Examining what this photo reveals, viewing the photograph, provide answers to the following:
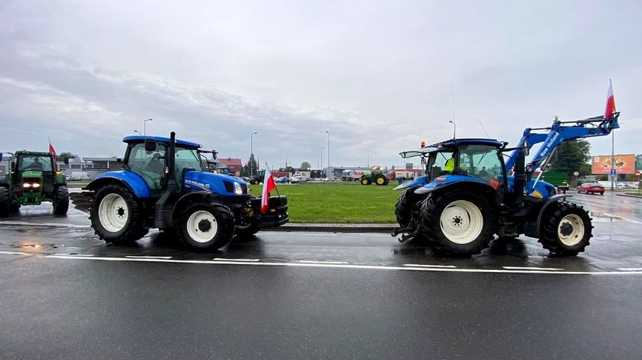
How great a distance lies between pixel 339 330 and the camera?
11.6 ft

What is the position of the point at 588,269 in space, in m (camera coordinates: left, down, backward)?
(-4.31, 1.45, -5.81)

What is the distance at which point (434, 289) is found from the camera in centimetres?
477

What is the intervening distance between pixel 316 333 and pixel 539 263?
185 inches

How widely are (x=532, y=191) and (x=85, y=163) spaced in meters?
71.1

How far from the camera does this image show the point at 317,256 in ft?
21.7

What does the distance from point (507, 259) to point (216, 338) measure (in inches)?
211

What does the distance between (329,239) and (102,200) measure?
16.8ft

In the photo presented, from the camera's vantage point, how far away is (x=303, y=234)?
938 centimetres

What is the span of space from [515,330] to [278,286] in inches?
111

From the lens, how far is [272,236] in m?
8.95

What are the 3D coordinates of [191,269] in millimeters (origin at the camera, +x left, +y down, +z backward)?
(2039, 1415, -5680)

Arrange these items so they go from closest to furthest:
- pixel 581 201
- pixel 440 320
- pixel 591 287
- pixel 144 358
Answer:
pixel 144 358 < pixel 440 320 < pixel 591 287 < pixel 581 201

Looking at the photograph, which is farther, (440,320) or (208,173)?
(208,173)

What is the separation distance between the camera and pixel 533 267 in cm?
593

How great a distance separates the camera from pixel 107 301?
4254 mm

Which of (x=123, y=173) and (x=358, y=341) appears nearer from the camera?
(x=358, y=341)

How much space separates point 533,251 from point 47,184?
1635 cm

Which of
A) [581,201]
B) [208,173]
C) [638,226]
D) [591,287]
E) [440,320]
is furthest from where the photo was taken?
[581,201]

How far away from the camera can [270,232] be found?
31.8 ft

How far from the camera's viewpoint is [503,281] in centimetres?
514

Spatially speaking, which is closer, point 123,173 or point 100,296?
point 100,296

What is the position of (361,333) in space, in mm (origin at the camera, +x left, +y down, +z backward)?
(-393, 1481, -3482)
